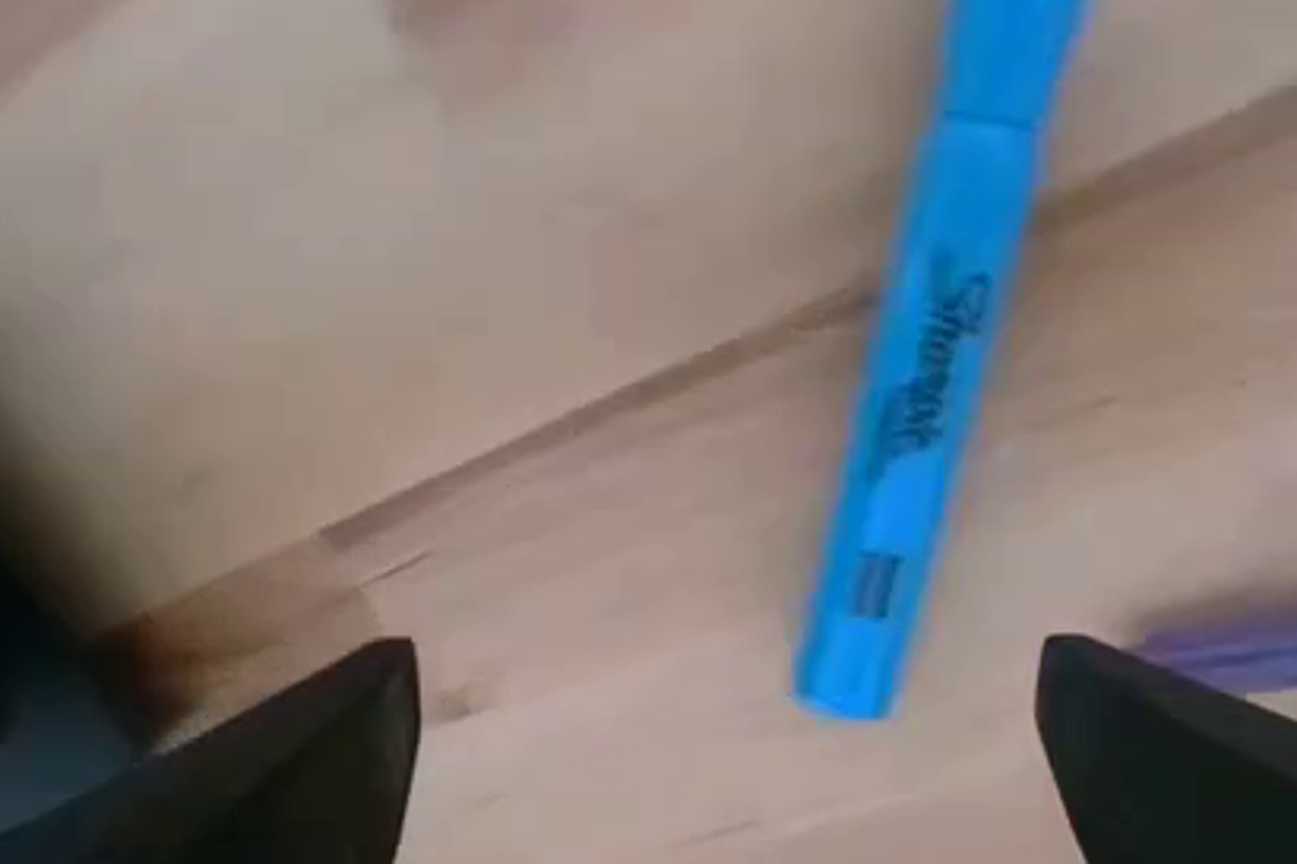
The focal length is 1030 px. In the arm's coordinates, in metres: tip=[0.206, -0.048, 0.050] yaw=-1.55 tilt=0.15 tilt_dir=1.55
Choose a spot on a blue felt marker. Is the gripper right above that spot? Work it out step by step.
Blue felt marker: pixel (925, 381)
Spot straight below the gripper: (770, 491)
Offset right in the picture ≈ 0.022 m
Offset up in the picture ≈ 0.023 m
Picture right, in the arm's axes = (cos(yaw), sin(yaw)) = (cos(-1.55), sin(-1.55)) = (0.021, -1.000)
Picture up, in the arm's axes = (-sin(yaw), cos(yaw)) = (1.000, 0.021)
Move = offset right × picture right + offset up × picture up = 0.022 × (0.021, -1.000) + 0.023 × (1.000, 0.021) = (0.023, -0.022) m
Goal = tip + move = (0.206, -0.048) + (0.023, -0.022) = (0.229, -0.070) m
Length of the move = √(0.023² + (-0.022)²) = 0.032 m
Lined up (within 0.02 m)? 0.032 ≥ 0.02, so no
